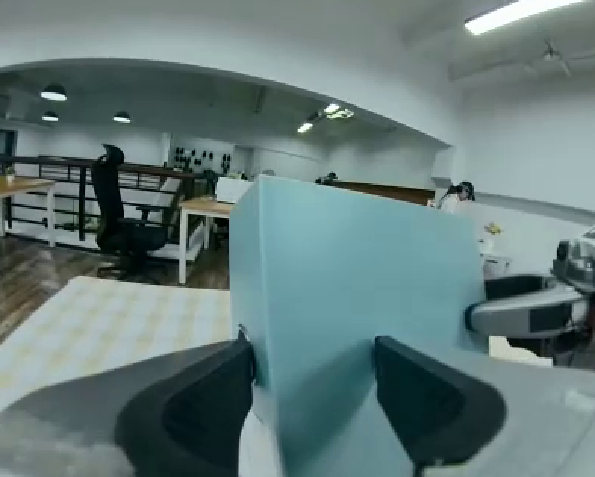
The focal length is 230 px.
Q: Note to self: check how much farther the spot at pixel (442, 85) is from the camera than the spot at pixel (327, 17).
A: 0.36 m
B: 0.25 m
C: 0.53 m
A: C
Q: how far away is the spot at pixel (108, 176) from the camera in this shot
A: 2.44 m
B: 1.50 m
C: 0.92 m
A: B
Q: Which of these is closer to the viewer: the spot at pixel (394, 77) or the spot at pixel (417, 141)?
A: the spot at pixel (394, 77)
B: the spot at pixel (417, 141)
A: A
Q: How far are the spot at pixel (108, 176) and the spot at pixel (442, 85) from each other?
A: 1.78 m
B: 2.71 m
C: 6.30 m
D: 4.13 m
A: D
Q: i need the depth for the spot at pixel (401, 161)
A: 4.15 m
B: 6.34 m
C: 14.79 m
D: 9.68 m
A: A
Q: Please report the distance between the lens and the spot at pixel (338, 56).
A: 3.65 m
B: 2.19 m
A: B
